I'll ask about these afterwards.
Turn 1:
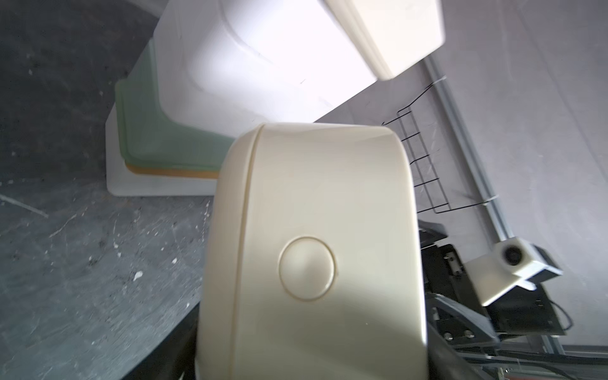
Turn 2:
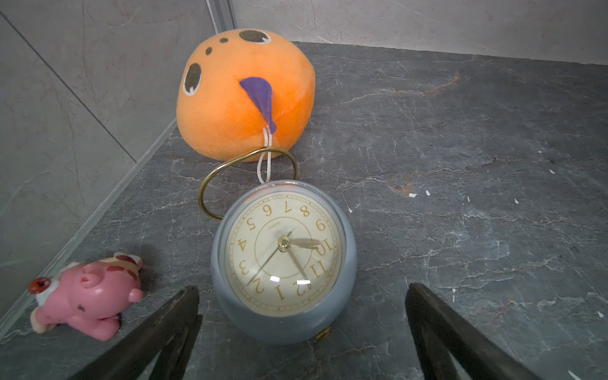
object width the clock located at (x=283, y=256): 3.1 in
